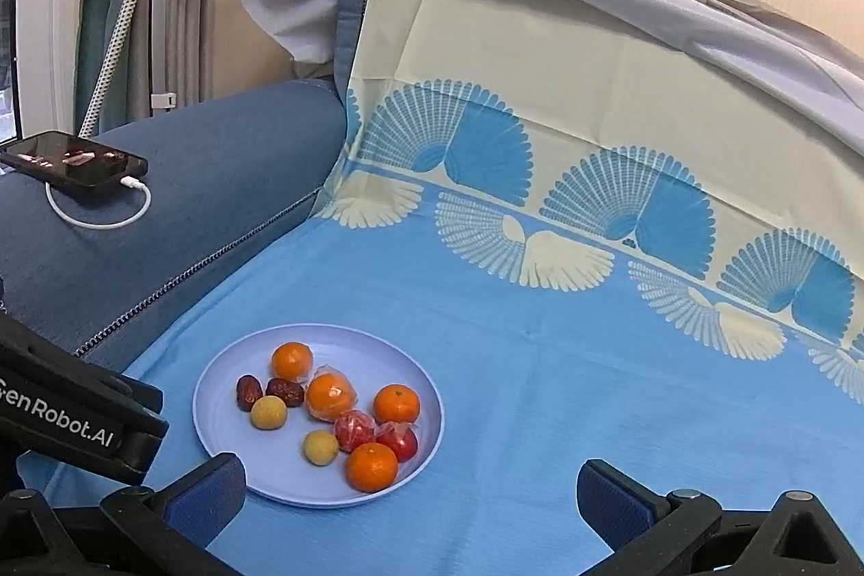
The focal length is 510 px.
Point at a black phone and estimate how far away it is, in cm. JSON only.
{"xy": [74, 157], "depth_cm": 37.1}
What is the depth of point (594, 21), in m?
0.606
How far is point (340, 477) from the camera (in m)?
0.366
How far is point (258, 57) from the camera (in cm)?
98.2
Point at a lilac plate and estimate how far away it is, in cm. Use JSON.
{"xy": [280, 484], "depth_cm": 35.3}
